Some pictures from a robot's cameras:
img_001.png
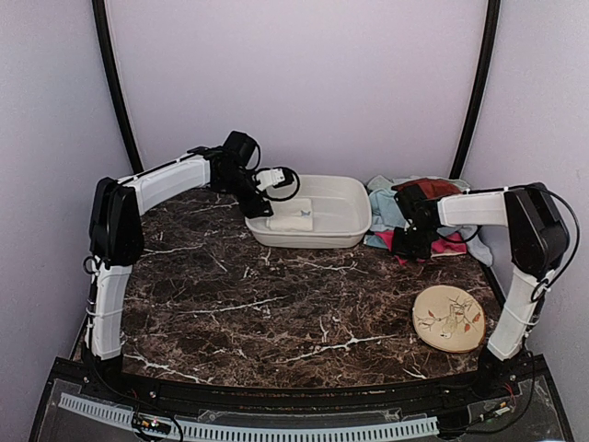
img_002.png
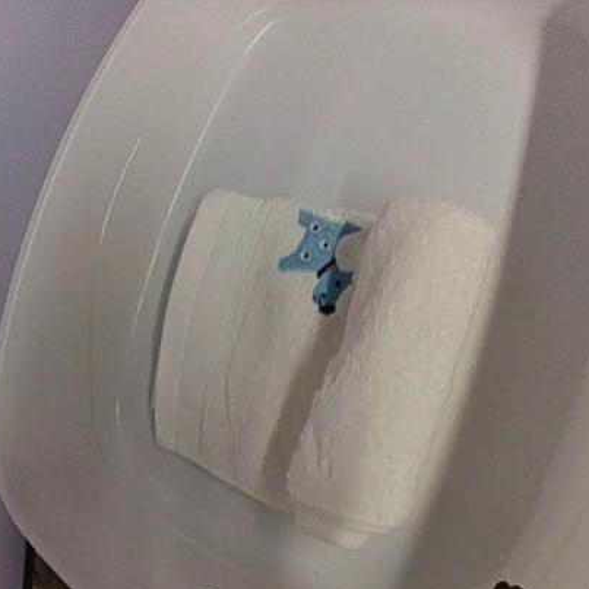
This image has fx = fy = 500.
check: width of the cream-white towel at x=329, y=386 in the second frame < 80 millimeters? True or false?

true

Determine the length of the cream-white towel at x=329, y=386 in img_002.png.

134 millimeters

